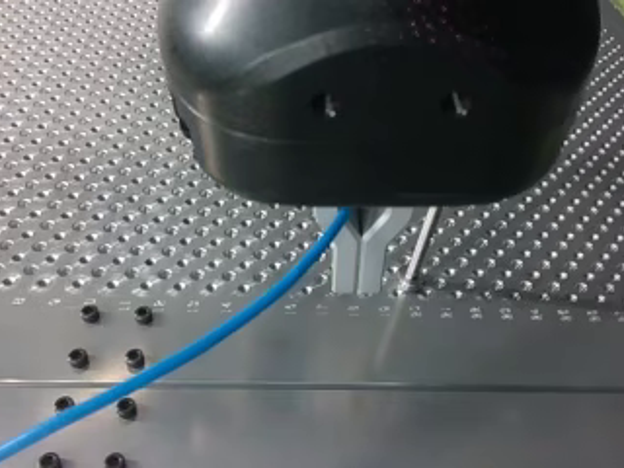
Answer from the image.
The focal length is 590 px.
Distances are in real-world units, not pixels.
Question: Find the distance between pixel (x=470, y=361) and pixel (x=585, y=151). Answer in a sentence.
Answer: The 3D distance between pixel (x=470, y=361) and pixel (x=585, y=151) comes to 27.4 cm.

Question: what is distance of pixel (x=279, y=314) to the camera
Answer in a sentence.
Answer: Pixel (x=279, y=314) lies at roughly 36.3 cm from the camera.

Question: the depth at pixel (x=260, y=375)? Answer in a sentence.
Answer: The camera sees pixel (x=260, y=375) at a depth of 33.0 cm.

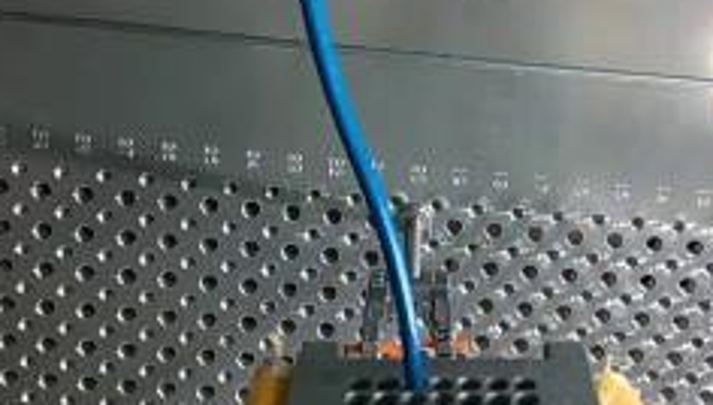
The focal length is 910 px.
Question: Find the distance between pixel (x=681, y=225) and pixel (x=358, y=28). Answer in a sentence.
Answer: The 3D distance between pixel (x=681, y=225) and pixel (x=358, y=28) comes to 18.3 cm.

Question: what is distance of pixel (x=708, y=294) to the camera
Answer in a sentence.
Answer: Pixel (x=708, y=294) lies at roughly 44.5 cm from the camera.

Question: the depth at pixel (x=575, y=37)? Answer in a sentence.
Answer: The camera sees pixel (x=575, y=37) at a depth of 42.1 cm.

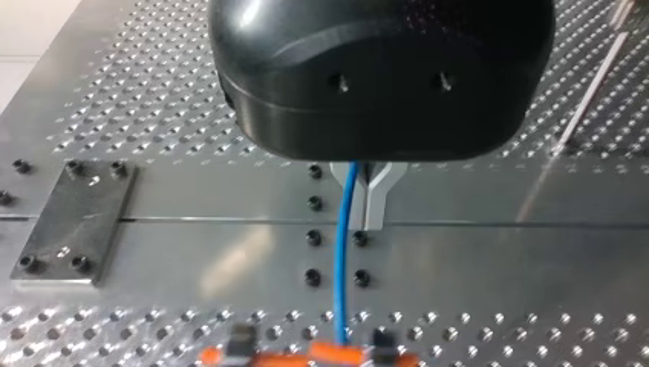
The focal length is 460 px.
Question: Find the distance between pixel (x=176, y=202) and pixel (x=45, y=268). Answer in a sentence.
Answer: The 3D distance between pixel (x=176, y=202) and pixel (x=45, y=268) comes to 8.7 cm.

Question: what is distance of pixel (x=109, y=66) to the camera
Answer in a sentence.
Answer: Pixel (x=109, y=66) lies at roughly 42.4 cm from the camera.

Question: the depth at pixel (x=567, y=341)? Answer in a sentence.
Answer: The camera sees pixel (x=567, y=341) at a depth of 26.7 cm.

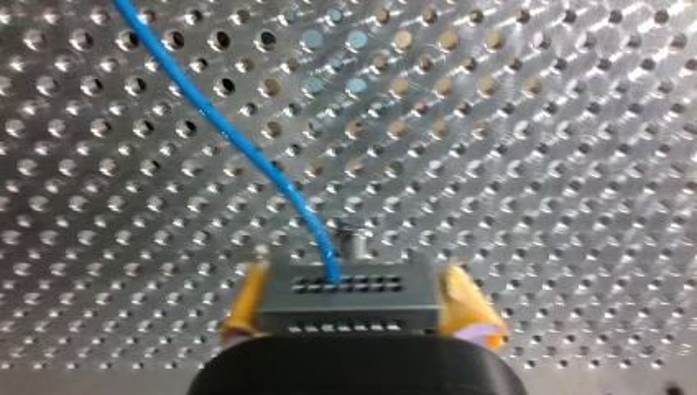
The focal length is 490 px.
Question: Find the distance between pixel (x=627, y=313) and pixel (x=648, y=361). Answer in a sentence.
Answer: The 3D distance between pixel (x=627, y=313) and pixel (x=648, y=361) comes to 4.4 cm.

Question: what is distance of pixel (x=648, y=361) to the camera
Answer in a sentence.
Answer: Pixel (x=648, y=361) lies at roughly 30.7 cm from the camera.

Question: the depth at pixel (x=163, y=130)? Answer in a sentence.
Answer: The camera sees pixel (x=163, y=130) at a depth of 23.6 cm.

